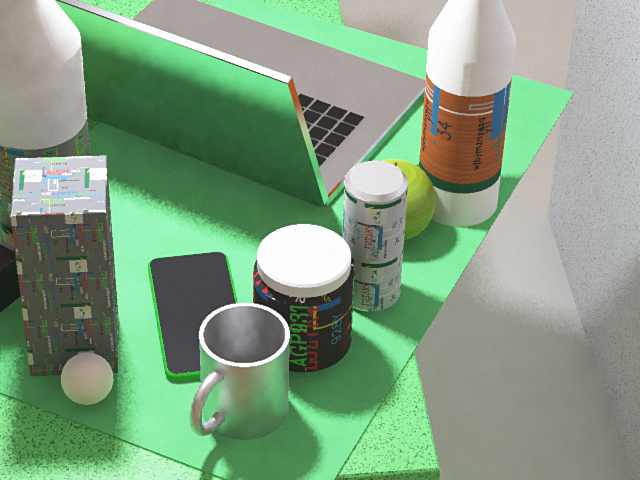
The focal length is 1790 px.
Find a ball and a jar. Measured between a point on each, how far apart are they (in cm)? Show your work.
Ball: at (87, 378), depth ≈ 144.6 cm
Jar: at (308, 292), depth ≈ 144.3 cm
Offset in the image plane ≈ 19.2 cm
Depth offset = 144.6 - 144.3 = 0.3 cm
Distance = √(offset in the image plane² + depth offset²) = √(19.2² + 0.3²) = 19.2 cm
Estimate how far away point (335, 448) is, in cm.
144.4
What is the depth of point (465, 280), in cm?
248.5
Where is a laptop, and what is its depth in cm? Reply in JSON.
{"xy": [239, 94], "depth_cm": 155.3}
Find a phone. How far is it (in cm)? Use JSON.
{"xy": [187, 305], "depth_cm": 155.4}
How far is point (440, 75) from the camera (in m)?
1.553
